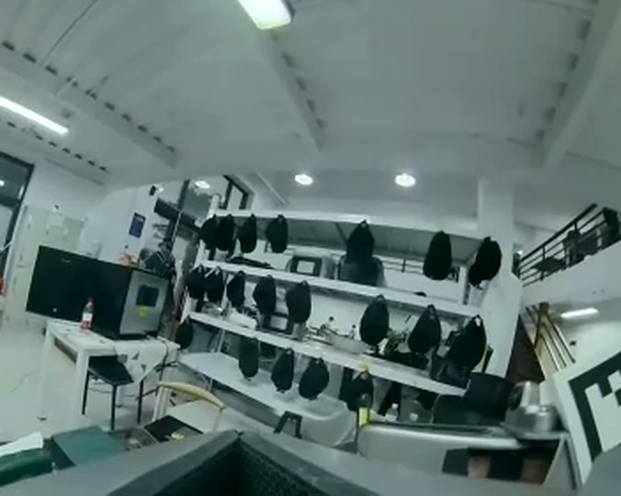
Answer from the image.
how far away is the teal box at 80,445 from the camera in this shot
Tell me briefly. 0.37 m or so.
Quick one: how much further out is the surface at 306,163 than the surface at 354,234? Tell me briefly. 1.15 m.
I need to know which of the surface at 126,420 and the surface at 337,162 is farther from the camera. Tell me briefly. It would be the surface at 337,162.
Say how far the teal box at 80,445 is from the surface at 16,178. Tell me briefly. About 4.64 m.
